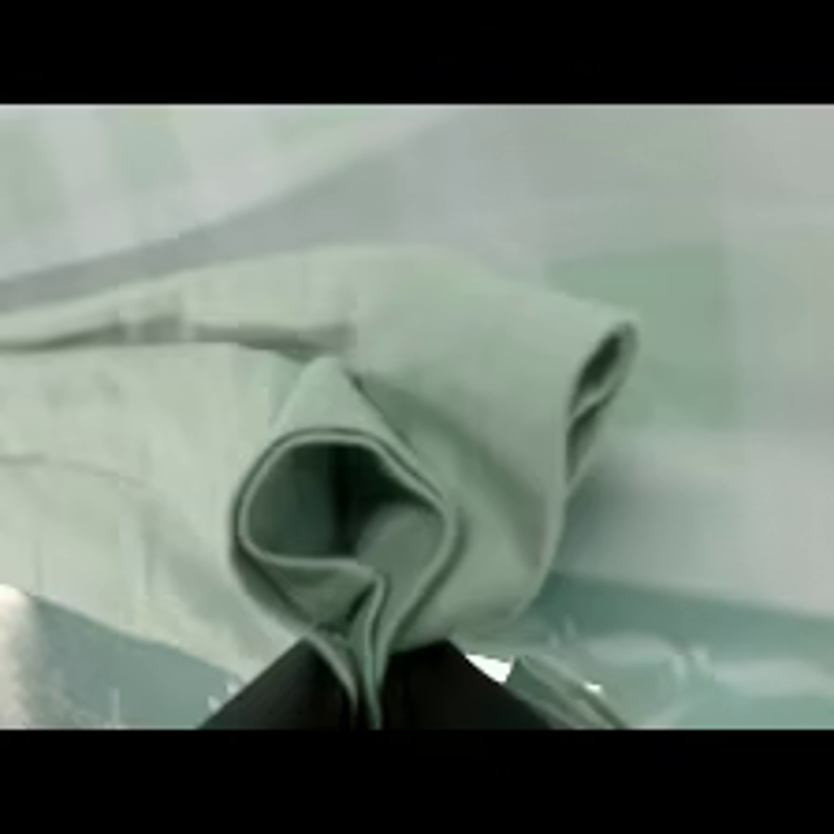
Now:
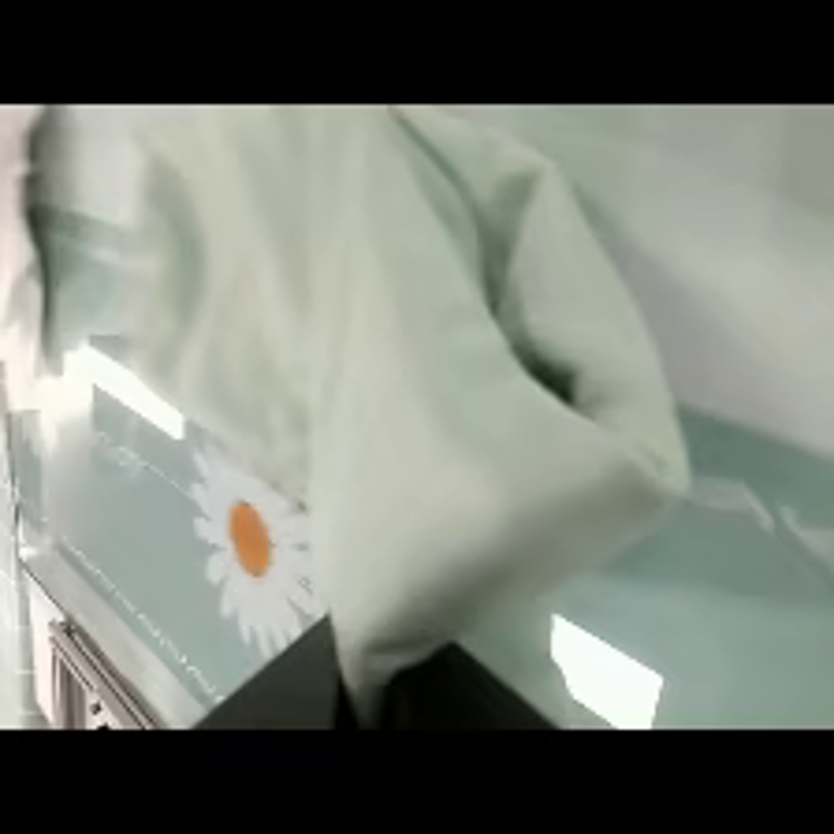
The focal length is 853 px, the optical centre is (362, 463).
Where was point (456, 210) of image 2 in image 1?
out of view
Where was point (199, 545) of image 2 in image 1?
out of view
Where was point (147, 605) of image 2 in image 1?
out of view
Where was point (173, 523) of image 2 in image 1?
out of view
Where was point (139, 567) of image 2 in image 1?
out of view
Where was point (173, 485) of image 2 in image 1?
out of view
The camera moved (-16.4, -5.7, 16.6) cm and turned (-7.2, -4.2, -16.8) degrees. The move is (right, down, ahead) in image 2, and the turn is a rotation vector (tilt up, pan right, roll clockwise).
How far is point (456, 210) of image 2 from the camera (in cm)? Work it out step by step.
Same point in image 1: out of view, so can't triangulate
Depth by eye ≈ 24.9 cm
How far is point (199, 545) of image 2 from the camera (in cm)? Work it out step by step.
Same point in image 1: out of view, so can't triangulate
Depth by eye ≈ 49.5 cm
